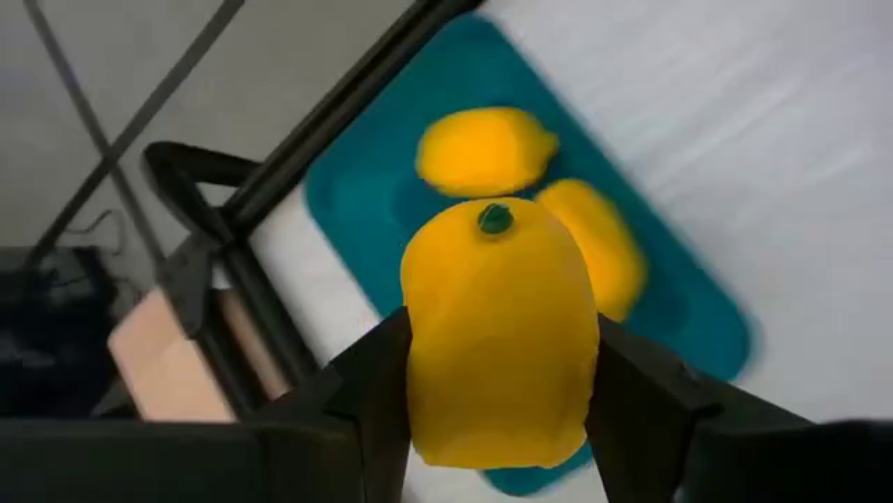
How wide should I open the fingers to get around the smooth yellow-orange oval toy fruit at (497, 292), in centimetres? Number only.
=> 3.5
Give the true size of the smooth yellow-orange oval toy fruit at (497, 292) along its longest axis. Measure in centimetres. Number only.
=> 5.4
